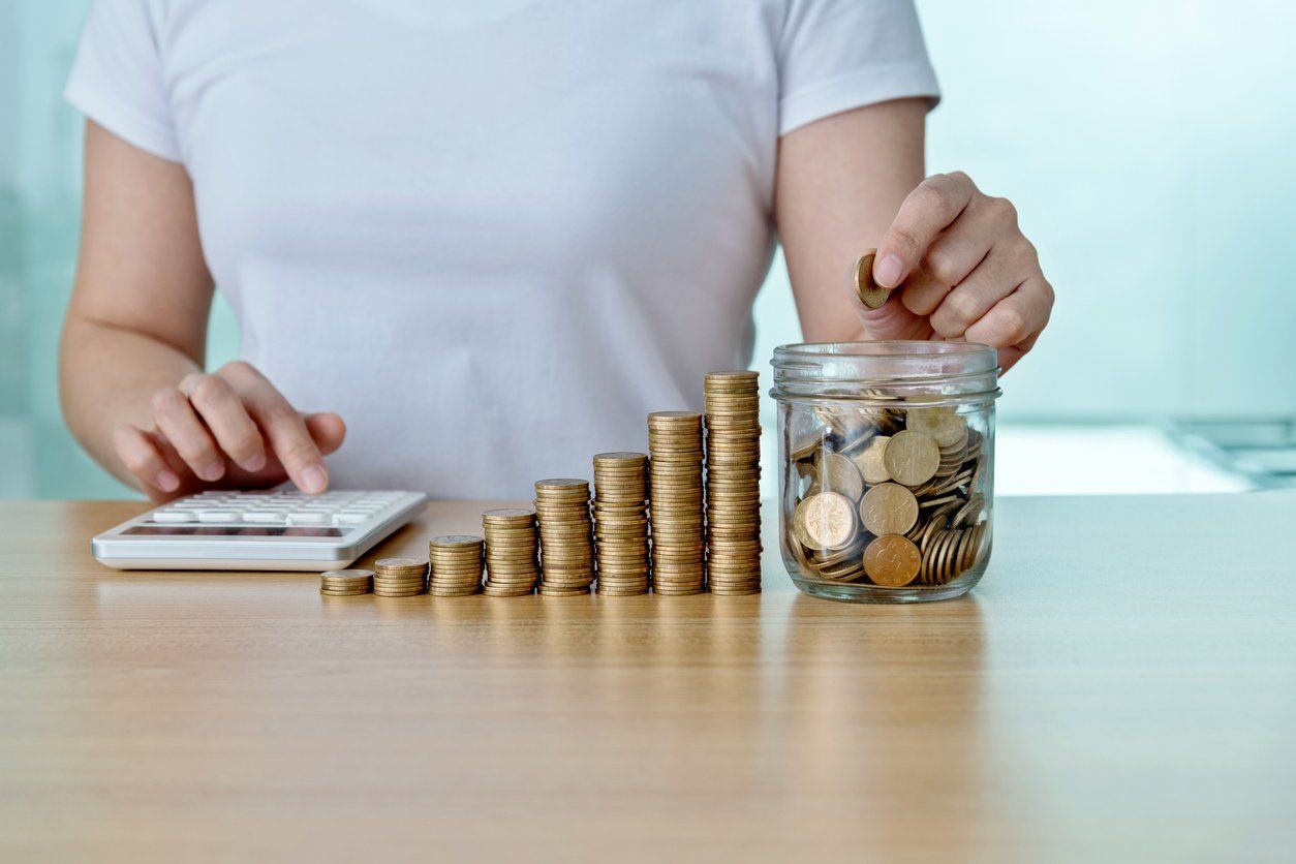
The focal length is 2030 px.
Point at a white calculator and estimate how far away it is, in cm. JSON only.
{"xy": [256, 531], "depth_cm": 86.7}
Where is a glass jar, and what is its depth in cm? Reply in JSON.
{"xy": [887, 466], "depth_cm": 74.4}
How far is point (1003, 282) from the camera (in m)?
0.839
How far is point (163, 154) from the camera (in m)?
1.192
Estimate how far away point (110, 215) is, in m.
1.191
